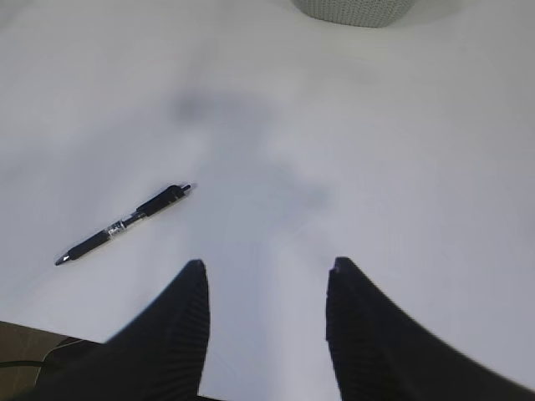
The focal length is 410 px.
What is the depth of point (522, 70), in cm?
44.1
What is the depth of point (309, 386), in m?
0.372
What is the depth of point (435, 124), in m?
0.430
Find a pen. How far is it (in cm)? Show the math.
Pixel: (175, 192)
Endpoints: (62, 263), (188, 184)
Size in the image = √((188 - 62)² + (263 - 184)²) = 149 px
Physical size ≈ 14.2 cm
Depth = focal length · physical size / size in the image = 410 · 14.2 / 149 = 39.1 cm
